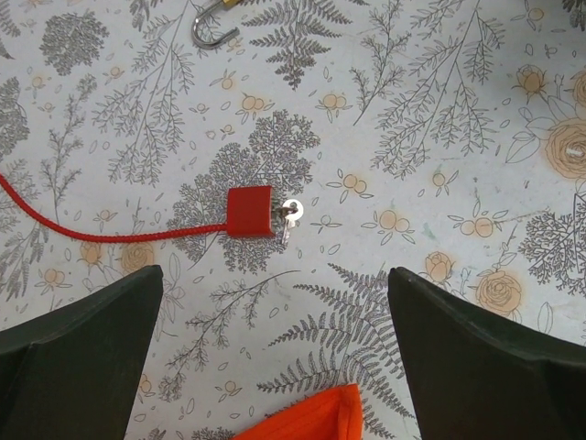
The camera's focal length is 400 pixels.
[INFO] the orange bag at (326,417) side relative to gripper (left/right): right
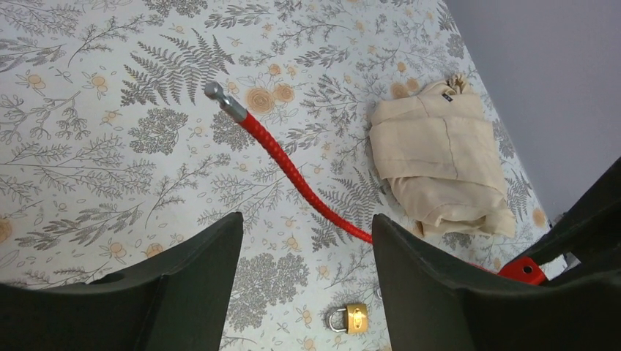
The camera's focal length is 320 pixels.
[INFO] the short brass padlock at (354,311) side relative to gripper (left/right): right
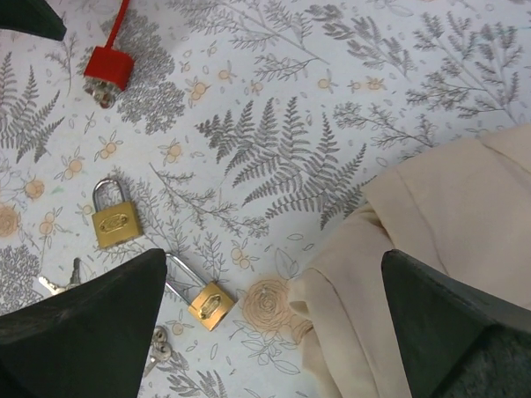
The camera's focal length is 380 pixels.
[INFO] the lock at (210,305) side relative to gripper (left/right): left
